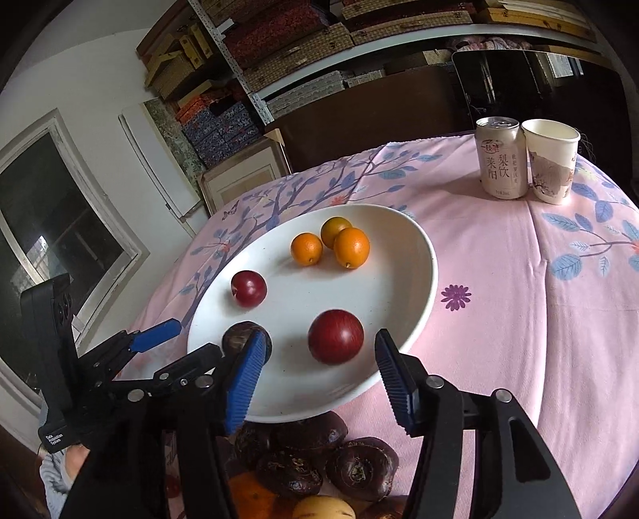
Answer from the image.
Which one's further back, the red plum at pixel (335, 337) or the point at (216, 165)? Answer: the point at (216, 165)
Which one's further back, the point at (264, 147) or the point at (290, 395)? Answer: the point at (264, 147)
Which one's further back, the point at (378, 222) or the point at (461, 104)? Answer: the point at (461, 104)
